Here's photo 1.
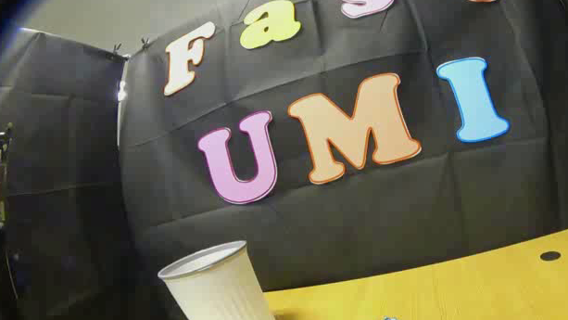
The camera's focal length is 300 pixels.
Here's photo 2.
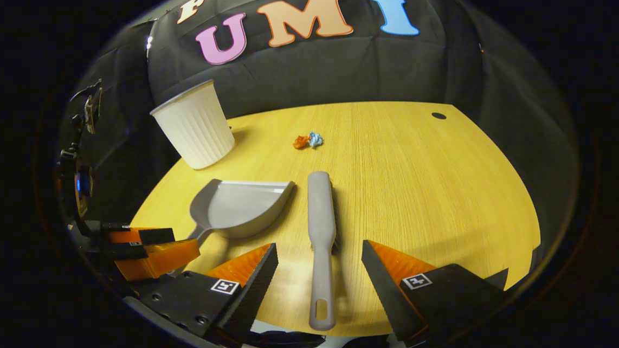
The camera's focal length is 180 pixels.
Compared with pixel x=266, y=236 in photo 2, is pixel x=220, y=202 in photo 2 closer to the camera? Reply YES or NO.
NO

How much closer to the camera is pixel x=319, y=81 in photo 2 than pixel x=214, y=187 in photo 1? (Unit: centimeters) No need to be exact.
43

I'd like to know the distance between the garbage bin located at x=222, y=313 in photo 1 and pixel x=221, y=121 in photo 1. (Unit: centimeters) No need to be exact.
74

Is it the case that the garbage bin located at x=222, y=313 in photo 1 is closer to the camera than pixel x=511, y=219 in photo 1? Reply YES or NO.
YES

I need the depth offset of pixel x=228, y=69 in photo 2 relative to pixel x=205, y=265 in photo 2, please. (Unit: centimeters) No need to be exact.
39

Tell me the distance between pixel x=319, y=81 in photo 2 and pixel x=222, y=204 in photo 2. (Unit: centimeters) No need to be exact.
65

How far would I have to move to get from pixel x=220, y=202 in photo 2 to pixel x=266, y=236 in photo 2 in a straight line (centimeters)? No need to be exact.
15

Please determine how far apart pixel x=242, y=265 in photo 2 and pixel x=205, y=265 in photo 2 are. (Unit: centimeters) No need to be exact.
21

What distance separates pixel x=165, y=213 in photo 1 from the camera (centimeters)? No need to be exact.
117

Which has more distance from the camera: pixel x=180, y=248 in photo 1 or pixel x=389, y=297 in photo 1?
pixel x=180, y=248 in photo 1

